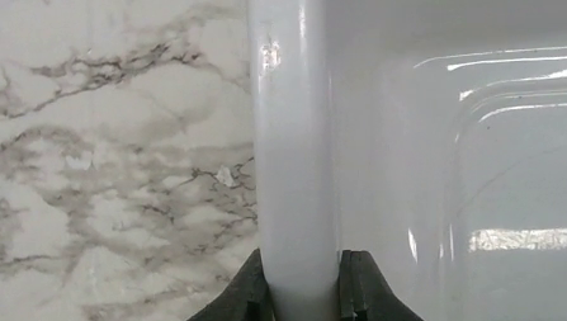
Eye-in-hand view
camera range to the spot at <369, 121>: 25.8 cm.
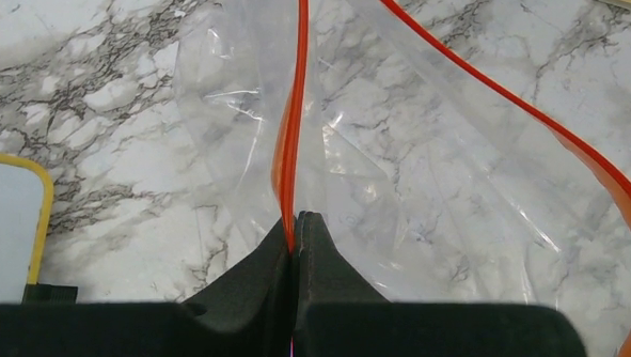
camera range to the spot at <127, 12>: 36.3 cm.
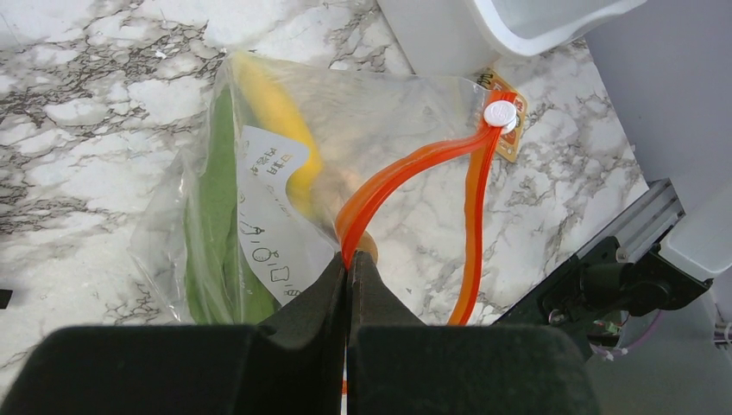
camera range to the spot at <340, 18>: 42.0 cm.
